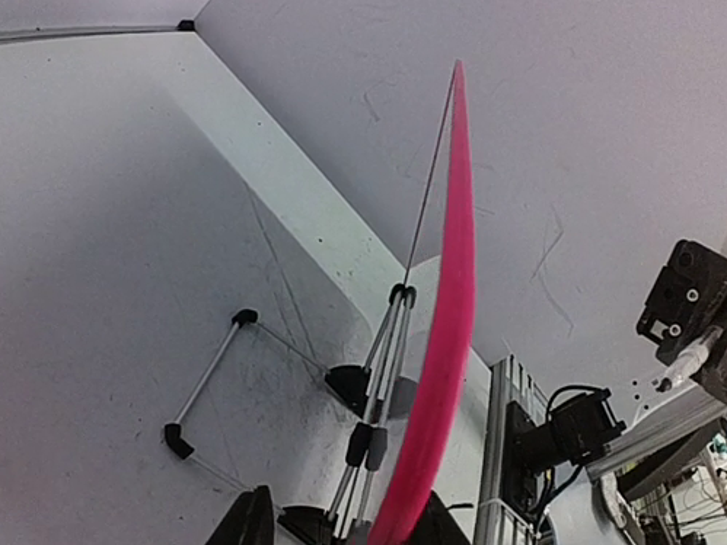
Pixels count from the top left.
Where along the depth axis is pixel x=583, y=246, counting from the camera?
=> 682 millimetres
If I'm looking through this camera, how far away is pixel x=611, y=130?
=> 608 millimetres
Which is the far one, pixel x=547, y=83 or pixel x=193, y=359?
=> Pixel x=547, y=83
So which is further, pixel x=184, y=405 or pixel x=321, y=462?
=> Pixel x=321, y=462
